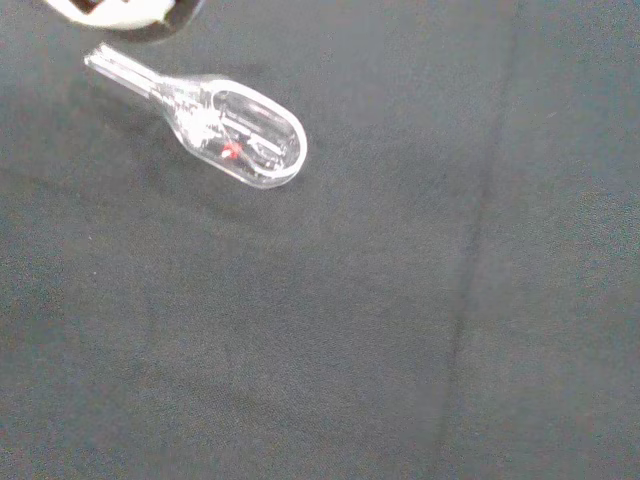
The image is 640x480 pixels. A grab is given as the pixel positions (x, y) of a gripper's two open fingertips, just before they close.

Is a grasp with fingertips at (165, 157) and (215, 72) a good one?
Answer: Yes

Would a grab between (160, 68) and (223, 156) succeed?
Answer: No

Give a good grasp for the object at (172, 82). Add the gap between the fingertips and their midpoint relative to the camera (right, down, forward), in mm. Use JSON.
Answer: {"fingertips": [[203, 185], [219, 67]], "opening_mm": 66, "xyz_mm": [-50, -53, 277]}

